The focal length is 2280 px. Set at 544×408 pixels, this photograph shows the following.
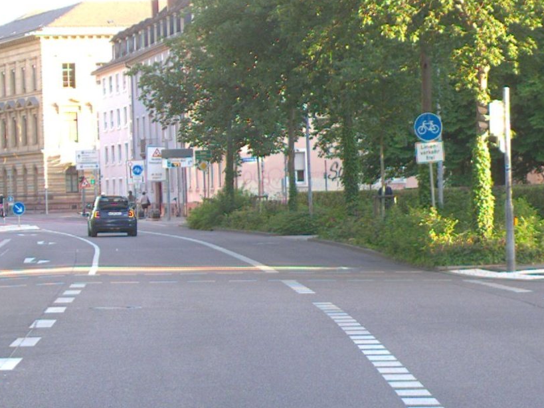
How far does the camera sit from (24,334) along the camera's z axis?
24.9 m

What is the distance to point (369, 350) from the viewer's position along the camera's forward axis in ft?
71.7

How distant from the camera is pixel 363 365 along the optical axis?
66.6 feet

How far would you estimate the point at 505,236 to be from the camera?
4403 cm

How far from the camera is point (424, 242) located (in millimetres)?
47176

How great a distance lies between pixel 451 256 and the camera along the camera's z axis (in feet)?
147

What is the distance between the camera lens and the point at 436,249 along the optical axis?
4720 centimetres

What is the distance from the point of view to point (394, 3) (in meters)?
43.4
